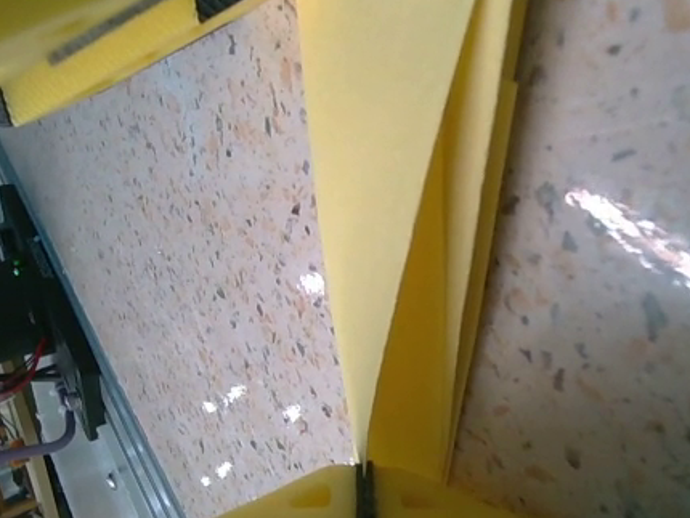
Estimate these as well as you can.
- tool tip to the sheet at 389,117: 6 centimetres.
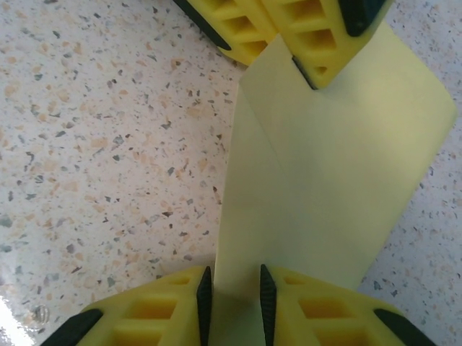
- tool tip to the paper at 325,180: 5 centimetres.
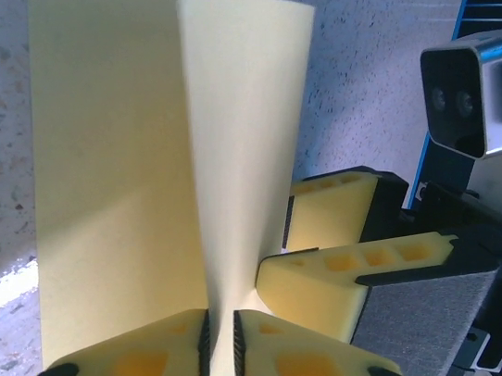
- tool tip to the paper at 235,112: 7 centimetres.
